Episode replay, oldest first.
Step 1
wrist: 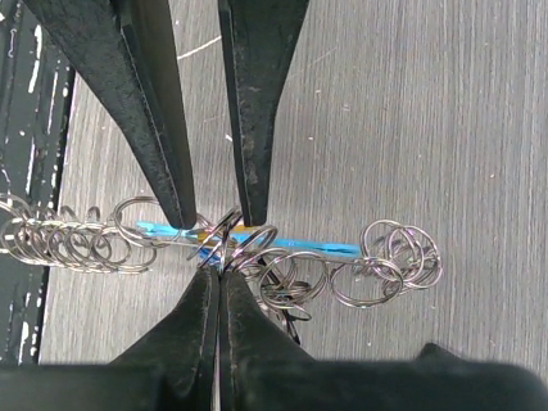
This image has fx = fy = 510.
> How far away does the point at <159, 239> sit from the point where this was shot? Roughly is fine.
0.17 meters
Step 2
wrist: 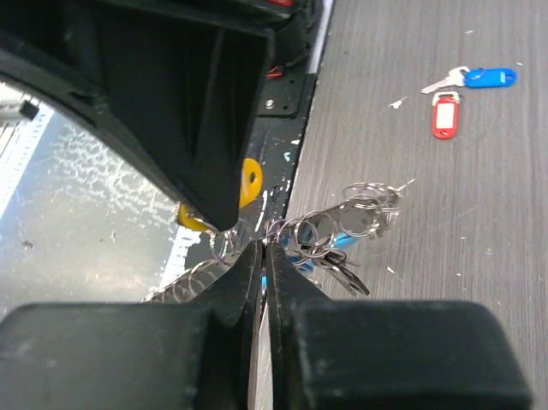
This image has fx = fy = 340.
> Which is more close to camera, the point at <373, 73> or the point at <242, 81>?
The point at <242, 81>
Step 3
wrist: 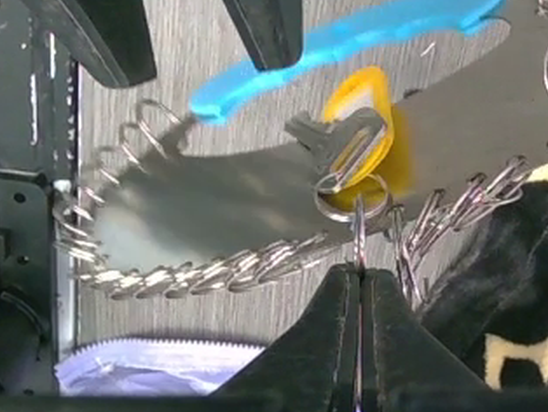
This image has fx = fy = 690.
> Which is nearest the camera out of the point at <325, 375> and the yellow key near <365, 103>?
The point at <325, 375>
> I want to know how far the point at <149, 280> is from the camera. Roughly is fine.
0.18 meters
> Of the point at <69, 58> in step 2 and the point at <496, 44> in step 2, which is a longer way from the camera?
The point at <496, 44> in step 2
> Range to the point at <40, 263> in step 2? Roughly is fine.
0.46 meters
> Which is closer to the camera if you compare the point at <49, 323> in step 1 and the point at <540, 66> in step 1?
The point at <49, 323> in step 1
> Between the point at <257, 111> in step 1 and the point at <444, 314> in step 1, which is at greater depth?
The point at <444, 314> in step 1
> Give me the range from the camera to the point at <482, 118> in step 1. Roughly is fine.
0.38 meters
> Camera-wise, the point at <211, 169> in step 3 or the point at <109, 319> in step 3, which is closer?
The point at <211, 169> in step 3
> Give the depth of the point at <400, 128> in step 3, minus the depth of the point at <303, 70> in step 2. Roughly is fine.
-0.27 meters
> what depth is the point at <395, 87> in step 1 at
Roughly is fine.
0.37 meters
